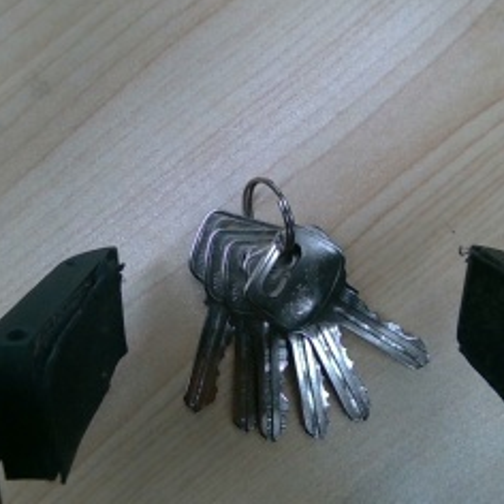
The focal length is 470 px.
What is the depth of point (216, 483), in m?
0.12
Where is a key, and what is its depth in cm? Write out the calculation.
Pixel: (315, 402)
Endpoints: (301, 334), (320, 437)
Size in the image = sqrt((320 - 301)^2 + (437 - 334)^2) = 105 px
True size ≈ 2.7 cm
Distance from the camera = focal length * true size / size in the image = 470 * 2.7 / 105 = 12.1 cm
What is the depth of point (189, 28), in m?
0.12
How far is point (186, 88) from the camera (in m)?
0.12
